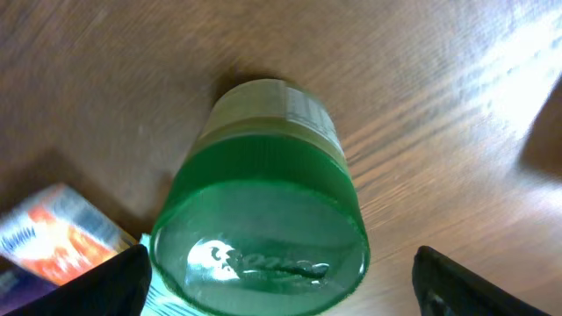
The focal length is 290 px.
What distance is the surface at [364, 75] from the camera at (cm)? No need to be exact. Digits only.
14
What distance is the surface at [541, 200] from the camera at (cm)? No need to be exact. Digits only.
18
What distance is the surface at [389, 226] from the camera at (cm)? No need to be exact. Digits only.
19
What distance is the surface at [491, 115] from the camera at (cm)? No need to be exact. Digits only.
15
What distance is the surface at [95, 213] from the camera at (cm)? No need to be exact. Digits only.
18
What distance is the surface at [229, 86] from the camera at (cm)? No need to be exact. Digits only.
14
